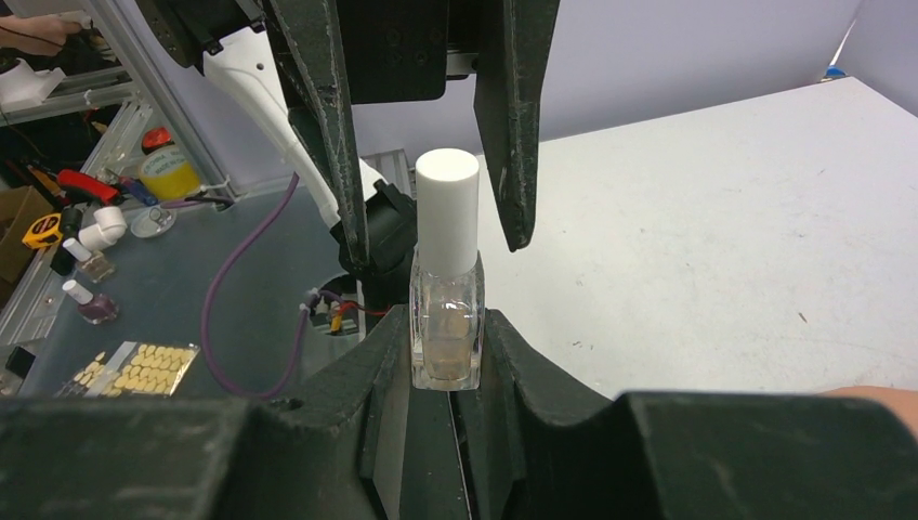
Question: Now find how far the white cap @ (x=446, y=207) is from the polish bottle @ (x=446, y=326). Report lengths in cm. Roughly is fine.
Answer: 3 cm

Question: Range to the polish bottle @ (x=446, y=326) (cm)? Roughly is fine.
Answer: 12 cm

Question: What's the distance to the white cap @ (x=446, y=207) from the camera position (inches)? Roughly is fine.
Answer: 4 in

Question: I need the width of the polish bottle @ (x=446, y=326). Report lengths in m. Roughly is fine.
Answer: 0.02 m

